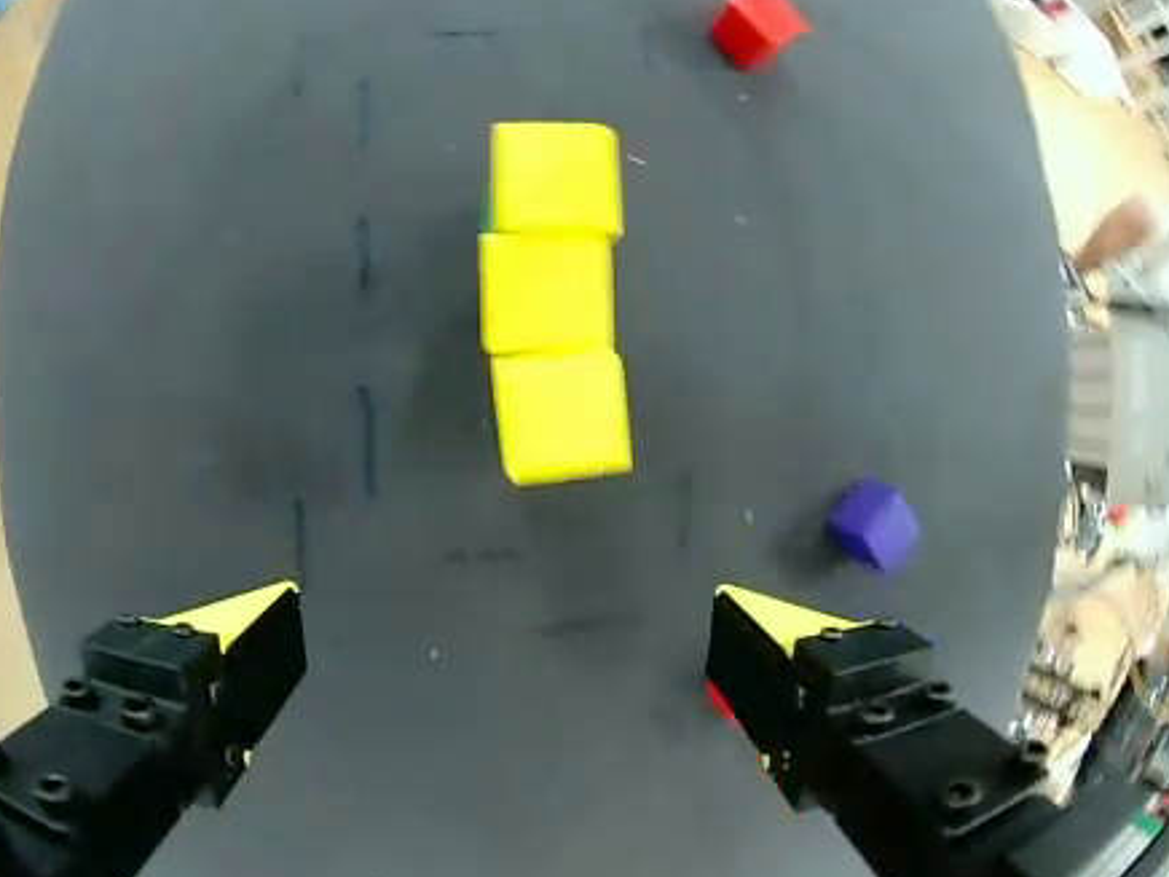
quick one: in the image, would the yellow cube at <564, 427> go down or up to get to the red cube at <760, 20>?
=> up
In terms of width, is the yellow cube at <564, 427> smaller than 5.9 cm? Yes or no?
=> yes
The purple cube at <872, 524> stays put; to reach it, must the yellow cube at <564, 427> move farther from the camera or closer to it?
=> farther
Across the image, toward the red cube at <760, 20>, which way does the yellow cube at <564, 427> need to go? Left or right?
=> right
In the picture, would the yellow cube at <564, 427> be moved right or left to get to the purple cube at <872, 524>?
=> right
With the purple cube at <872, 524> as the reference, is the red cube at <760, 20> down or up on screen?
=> up
